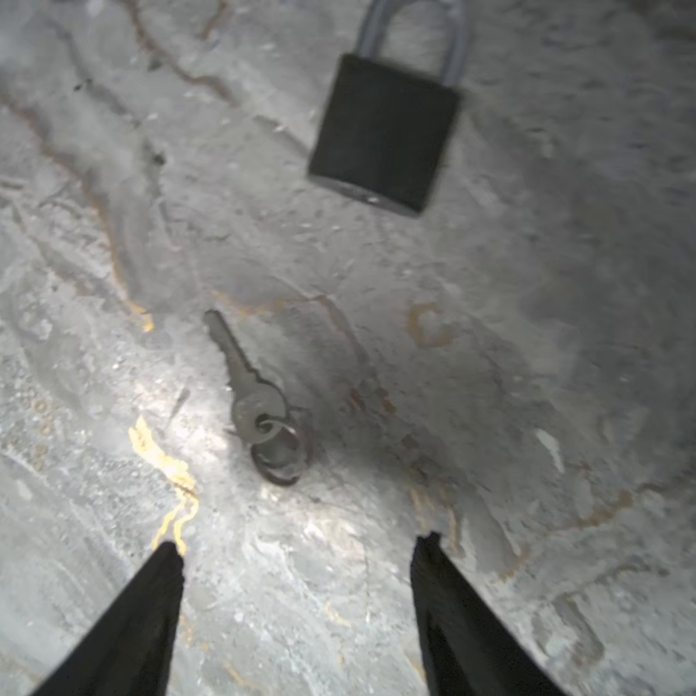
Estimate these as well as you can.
If the image were flipped left-to-right, on which side of the silver key at (259,402) would the silver shackle be, left or right? -> left
Sliding the silver shackle away from the silver key at (259,402)? Push it right or left, as the camera sees it? -> right
If this picture were rotated 90 degrees counterclockwise, which of the padlock or the silver key at (259,402) would be further left? -> the padlock
